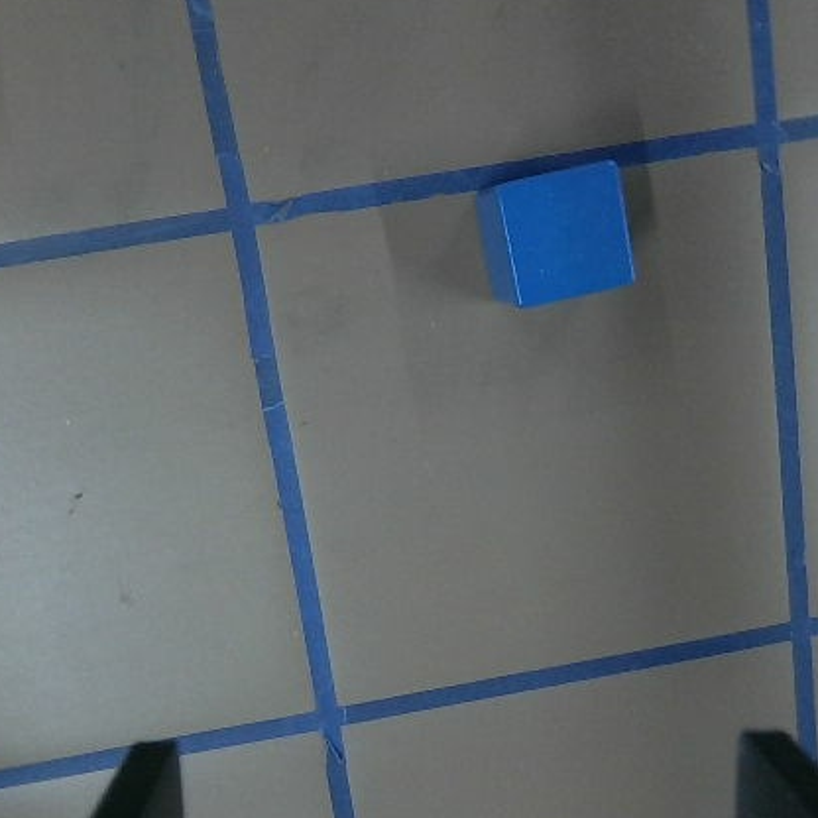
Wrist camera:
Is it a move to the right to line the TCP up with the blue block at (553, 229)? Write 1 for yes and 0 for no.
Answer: 1
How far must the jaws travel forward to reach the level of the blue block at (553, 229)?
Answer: 21 cm.
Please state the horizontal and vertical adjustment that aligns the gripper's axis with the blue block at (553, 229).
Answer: Right: 5 cm, up: 11 cm.
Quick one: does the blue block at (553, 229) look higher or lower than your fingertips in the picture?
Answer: Higher.
